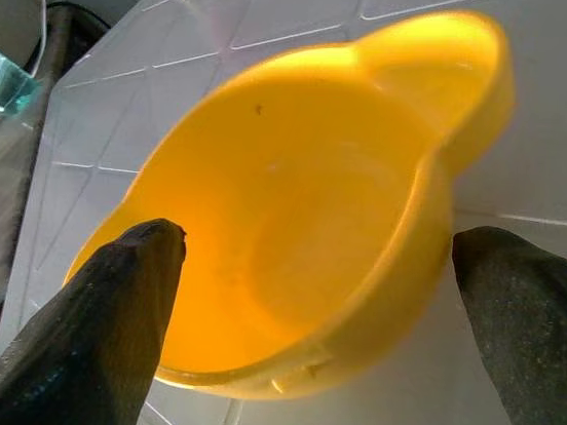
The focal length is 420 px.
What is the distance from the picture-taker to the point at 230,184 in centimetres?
16.3

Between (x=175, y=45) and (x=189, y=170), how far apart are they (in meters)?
0.24

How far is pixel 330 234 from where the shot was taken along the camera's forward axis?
0.15m

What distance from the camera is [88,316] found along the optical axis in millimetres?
62

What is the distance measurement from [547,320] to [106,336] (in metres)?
0.07

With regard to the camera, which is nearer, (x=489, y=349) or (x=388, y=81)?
(x=489, y=349)

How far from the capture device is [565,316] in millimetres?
63

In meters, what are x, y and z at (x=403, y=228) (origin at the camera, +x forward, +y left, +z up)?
(0.077, -0.022, -0.003)

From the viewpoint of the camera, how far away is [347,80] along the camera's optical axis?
132 mm

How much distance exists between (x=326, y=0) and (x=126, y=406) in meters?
0.25

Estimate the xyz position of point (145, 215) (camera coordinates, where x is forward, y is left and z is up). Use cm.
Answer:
(14.9, 5.0, -0.1)

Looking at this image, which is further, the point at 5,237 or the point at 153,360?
the point at 5,237

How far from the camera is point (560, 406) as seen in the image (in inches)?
2.52

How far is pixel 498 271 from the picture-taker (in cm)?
8.1

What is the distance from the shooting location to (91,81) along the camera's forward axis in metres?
0.44

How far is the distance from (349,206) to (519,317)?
82 millimetres

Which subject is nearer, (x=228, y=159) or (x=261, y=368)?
(x=261, y=368)

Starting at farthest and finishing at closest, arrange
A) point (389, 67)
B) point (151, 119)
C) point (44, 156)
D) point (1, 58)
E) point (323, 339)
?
point (1, 58)
point (44, 156)
point (151, 119)
point (389, 67)
point (323, 339)

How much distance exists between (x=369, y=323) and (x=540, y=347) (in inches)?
1.10

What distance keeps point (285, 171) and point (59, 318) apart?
0.369ft

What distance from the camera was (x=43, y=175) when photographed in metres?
0.38

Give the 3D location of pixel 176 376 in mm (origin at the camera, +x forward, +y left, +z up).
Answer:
(90, 23, -36)

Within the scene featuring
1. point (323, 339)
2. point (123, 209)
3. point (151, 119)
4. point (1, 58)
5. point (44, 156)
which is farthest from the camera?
point (1, 58)
